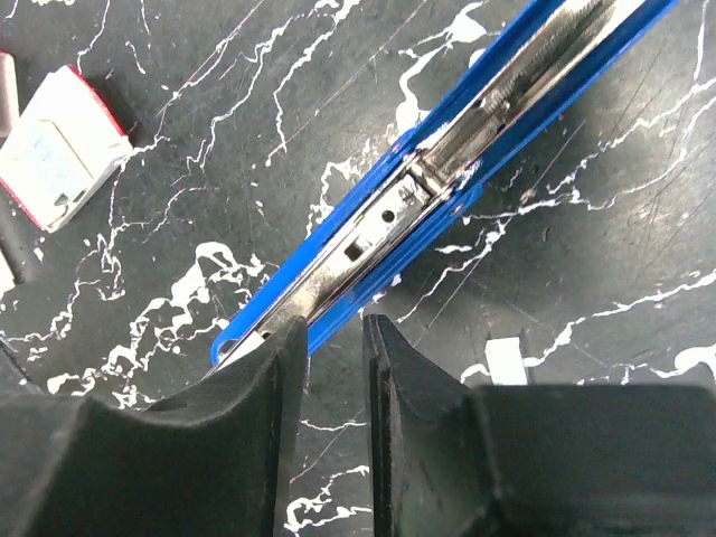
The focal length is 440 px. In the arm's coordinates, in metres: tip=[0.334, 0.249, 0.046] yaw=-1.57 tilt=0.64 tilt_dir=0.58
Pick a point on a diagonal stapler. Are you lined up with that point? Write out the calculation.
Diagonal stapler: pixel (561, 44)
Where the gripper would land if it went straight down: (345, 311)
Error right in the picture ≈ 0.058 m
Error up in the picture ≈ 0.083 m
Picture right, in the arm's axes = (cos(yaw), sin(yaw)) = (cos(-1.57), sin(-1.57)) = (0.001, -1.000)
Picture up, in the arm's axes = (-sin(yaw), cos(yaw)) = (1.000, 0.001)
Move = error right × picture right + error up × picture up = 0.058 × (0.001, -1.000) + 0.083 × (1.000, 0.001) = (0.083, -0.058) m
Target = tip + move = (0.334, 0.249) + (0.083, -0.058) = (0.417, 0.191) m
Length of the move = √(0.083² + (-0.058)²) = 0.101 m
Lined up (within 0.02 m)? 0.101 ≥ 0.02, so no
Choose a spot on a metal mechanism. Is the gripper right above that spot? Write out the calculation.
Metal mechanism: pixel (443, 162)
Where the gripper would land if it went straight down: (345, 311)
Error right in the picture ≈ 0.032 m
Error up in the picture ≈ 0.054 m
Picture right, in the arm's axes = (cos(yaw), sin(yaw)) = (cos(-1.57), sin(-1.57)) = (0.001, -1.000)
Picture up, in the arm's axes = (-sin(yaw), cos(yaw)) = (1.000, 0.001)
Move = error right × picture right + error up × picture up = 0.032 × (0.001, -1.000) + 0.054 × (1.000, 0.001) = (0.054, -0.032) m
Target = tip + move = (0.334, 0.249) + (0.054, -0.032) = (0.388, 0.217) m
Length of the move = √(0.054² + (-0.032)²) = 0.063 m
Lined up (within 0.02 m)? 0.063 ≥ 0.02, so no
